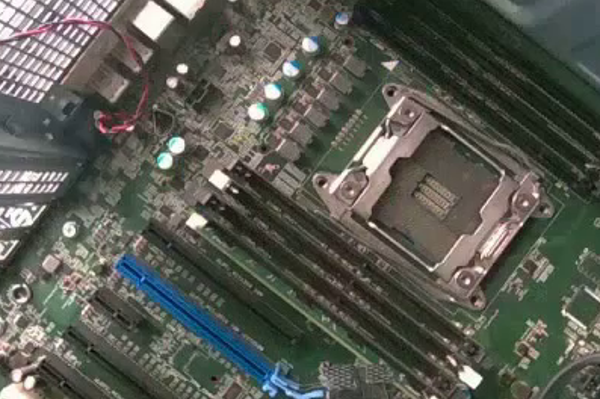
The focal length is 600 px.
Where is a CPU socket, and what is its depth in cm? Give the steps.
Position in the image: (439, 195)
Edge pixels: (365, 140), (507, 246)
Size in the image = √((507 − 365)² + (246 − 140)²) = 177 px
Actual size ≈ 8.7 cm
Distance from the camera = focal length × actual size / size in the image = 600 × 8.7 / 177 = 29.5 cm
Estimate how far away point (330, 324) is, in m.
0.291
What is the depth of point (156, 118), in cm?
29.6
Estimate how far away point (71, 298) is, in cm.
29.0
